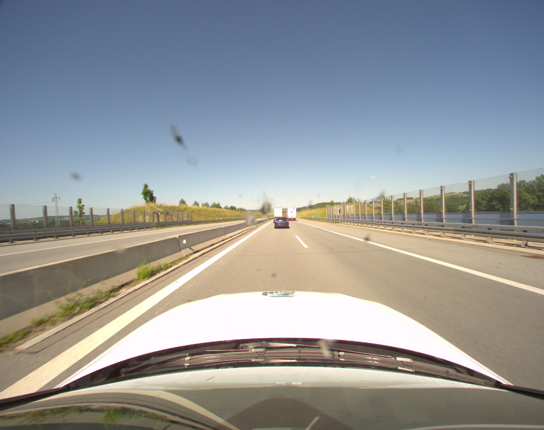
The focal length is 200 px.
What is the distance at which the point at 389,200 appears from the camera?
1421 inches

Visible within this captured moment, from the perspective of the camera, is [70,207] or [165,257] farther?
[70,207]

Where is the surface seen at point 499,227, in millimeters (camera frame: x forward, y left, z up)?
(9027, -9907, -603)

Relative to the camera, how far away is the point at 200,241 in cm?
916

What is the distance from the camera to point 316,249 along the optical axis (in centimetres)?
886

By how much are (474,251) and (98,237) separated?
25622 mm

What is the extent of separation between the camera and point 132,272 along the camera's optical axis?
4.81m

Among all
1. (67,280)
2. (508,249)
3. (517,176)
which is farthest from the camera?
(517,176)

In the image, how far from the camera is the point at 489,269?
17.7 feet

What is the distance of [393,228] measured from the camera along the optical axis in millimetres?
17483

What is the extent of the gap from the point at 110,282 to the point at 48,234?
18.1m

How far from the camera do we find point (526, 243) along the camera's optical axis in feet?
26.8

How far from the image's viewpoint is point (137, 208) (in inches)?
1422

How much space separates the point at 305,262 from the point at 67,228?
70.0 feet

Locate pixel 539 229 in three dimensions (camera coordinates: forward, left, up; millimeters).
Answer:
(7639, -9898, -565)

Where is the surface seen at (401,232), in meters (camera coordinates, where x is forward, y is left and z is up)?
(15.32, -9.43, -1.40)

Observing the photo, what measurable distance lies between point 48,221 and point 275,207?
159ft

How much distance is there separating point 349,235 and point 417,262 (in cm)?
863

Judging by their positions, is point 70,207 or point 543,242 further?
point 70,207

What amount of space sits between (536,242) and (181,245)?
14.4m

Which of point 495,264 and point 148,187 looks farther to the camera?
point 148,187

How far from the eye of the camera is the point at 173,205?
49.3 m

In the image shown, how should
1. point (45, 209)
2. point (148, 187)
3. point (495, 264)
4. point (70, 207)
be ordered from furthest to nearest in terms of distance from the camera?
point (148, 187) > point (70, 207) > point (45, 209) > point (495, 264)
